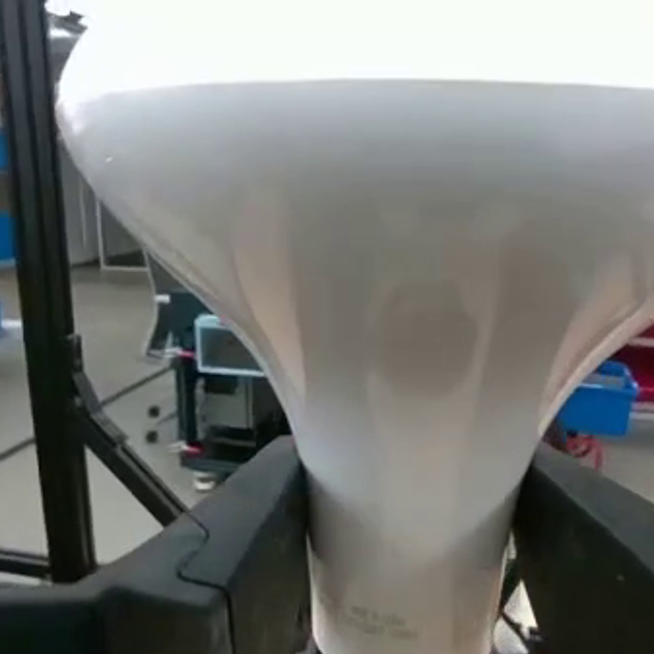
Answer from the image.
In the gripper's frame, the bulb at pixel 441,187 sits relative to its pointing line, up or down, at 5 centimetres up.
